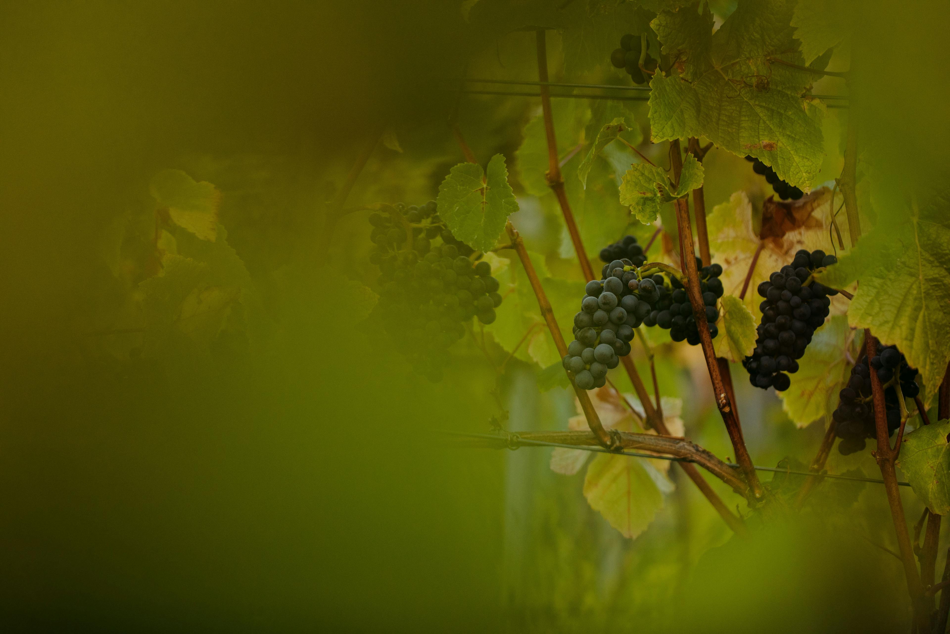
Question: would the yellowing grape leaf at (773, 249) be more than 30 centimetres across
Return a boolean.
Answer: false

Question: Which is the far one, the grape stem at (707, 338) or the green grape leaf at (822, 373)?
Answer: the green grape leaf

Question: Could you work out the distance between the grape stem at (707, 338) and the yellowing grape leaf at (773, 249)?
Answer: roughly 16.6 centimetres

